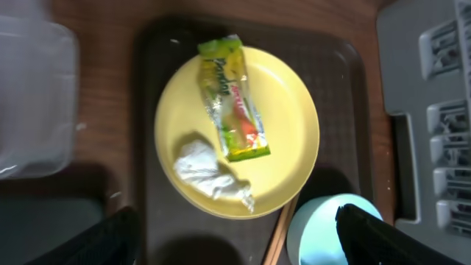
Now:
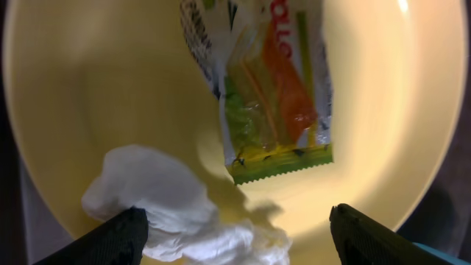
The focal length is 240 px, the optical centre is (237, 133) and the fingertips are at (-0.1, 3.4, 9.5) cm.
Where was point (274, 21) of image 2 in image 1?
[235, 101]
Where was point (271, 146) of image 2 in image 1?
[242, 147]
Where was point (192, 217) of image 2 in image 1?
[212, 169]
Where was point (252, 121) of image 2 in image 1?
[233, 137]
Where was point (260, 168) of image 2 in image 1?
[239, 157]
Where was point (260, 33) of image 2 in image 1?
[231, 105]
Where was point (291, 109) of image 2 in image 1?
[247, 132]
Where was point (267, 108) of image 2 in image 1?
[238, 132]
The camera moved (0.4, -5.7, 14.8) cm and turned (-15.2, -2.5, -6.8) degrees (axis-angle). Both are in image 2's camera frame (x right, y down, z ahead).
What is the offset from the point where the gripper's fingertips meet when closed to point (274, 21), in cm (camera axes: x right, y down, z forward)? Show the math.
Match in image 1: (235, 101)
Lens distortion: small, but the shift is too small to rely on once the turn is undone
Depth ≈ 8.6 cm
Right of the camera = (x − centre x) × depth / focal length = (274 − 237) × 8.6 / 240 = 1.3 cm
Down from the camera = (y − centre y) × depth / focal length = (21 − 133) × 8.6 / 240 = -4.0 cm
Offset = (right, down, depth) − fingertips = (1.3, -4.0, 8.6) − (-0.1, 3.4, 9.5) = (1.4, -7.4, -0.9) cm
If I closed now, would that point be between the fingertips? no
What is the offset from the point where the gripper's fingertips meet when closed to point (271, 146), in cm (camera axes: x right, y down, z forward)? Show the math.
Match in image 1: (242, 147)
Lens distortion: small
Corrected for the turn = (242, 147) rotated by (15.2, 2.5, 6.8) degrees = (255, 84)
Shift in y = 84 − 146 = -62 px
Pixels from centre = 84 − 133 = -49 px
Depth = (focal length × move down − pixels from centre × move ahead) / shift = (240 × (-5.7) − (-49) × 14.8) / (-62) = (-1368 − (-725.2)) / (-62) = -642.8 / (-62) = 10.4 cm
Right of the camera = (x − centre x) × depth / focal length = (271 − 237) × 10.4 / 240 = 1.5 cm
Down from the camera = (y − centre y) × depth / focal length = (146 − 133) × 10.4 / 240 = 0.6 cm
Offset = (right, down, depth) − fingertips = (1.5, 0.6, 10.4) − (-0.1, 3.4, 9.5) = (1.6, -2.8, 0.9) cm
If I closed now, would that point be between the fingertips? no
